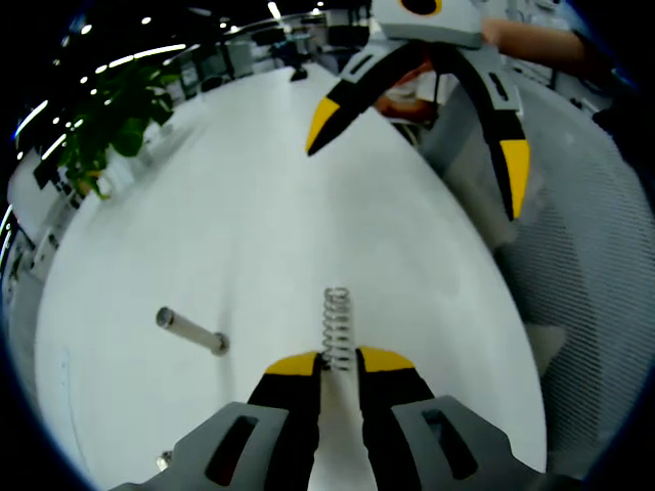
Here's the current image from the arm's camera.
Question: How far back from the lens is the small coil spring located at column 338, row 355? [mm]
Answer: Depth: 117 mm.

